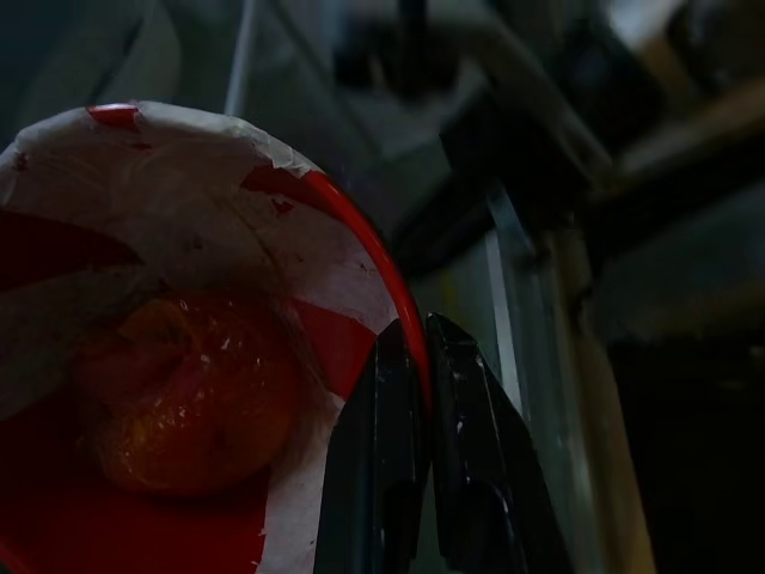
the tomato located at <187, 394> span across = 6.6 centimeters.
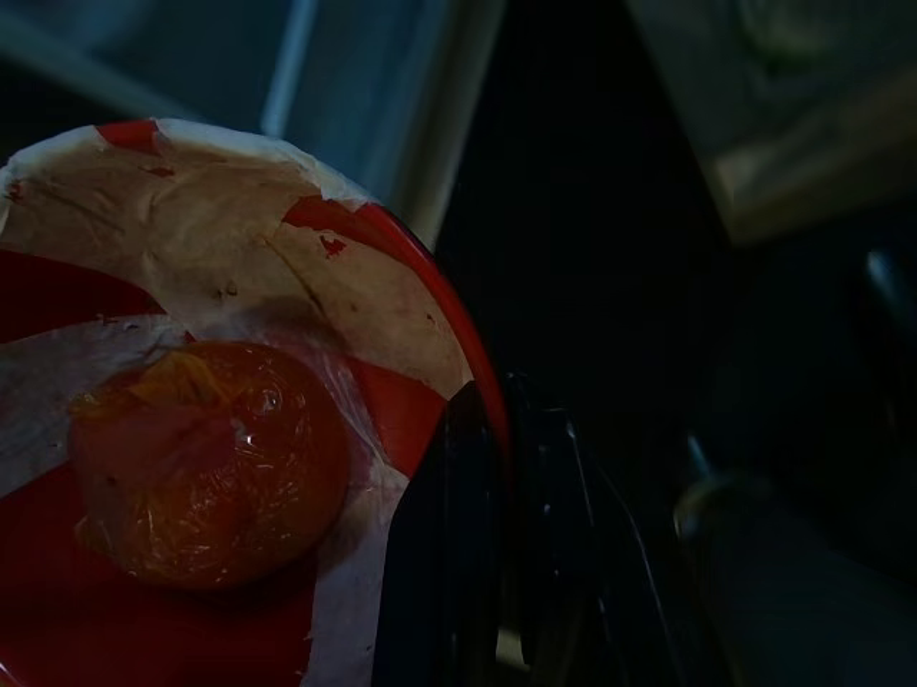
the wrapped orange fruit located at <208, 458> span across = 5.9 centimeters.
